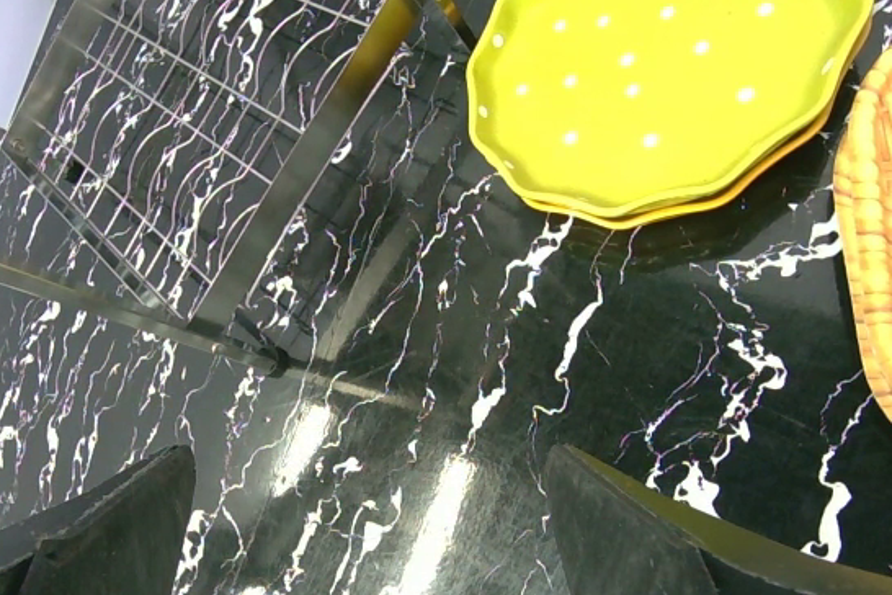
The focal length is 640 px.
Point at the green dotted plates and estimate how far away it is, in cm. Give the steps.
Location: (664, 84)
Edge pixels: (468, 103), (832, 103)
Apparent size = 832 - 468 = 364 px
True size ~ 18.2 cm
Distance = focal length * true size / apparent size = 640 * 18.2 / 364 = 32.0 cm
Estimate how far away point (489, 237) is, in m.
0.40
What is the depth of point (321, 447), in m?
0.44
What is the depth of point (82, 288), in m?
0.32
